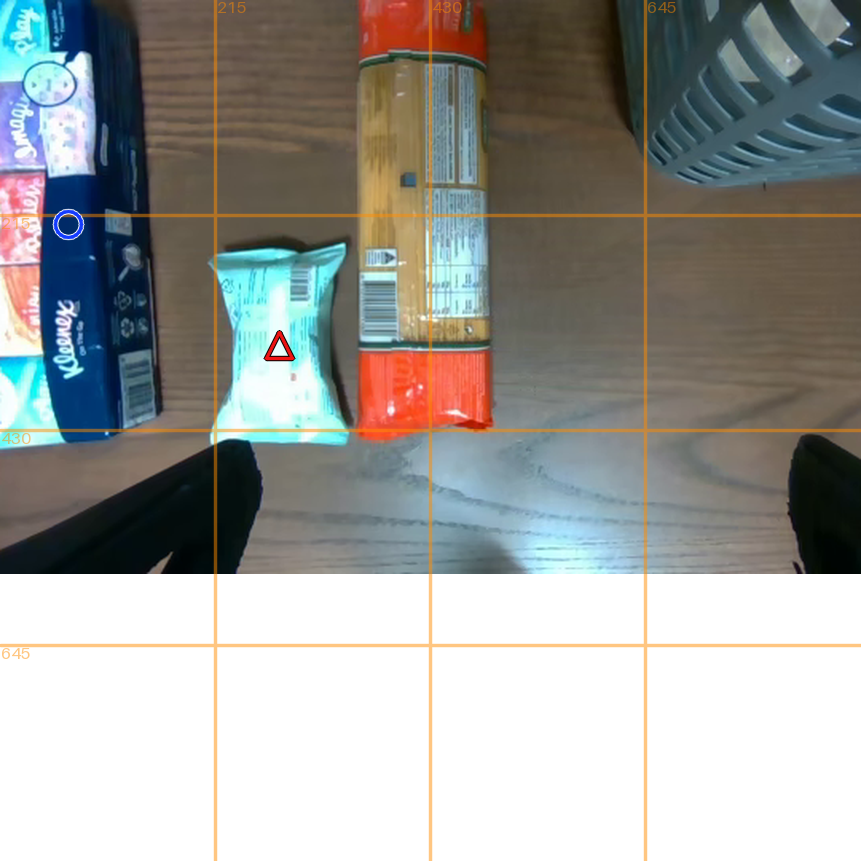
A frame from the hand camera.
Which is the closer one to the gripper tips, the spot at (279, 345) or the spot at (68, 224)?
The spot at (279, 345)
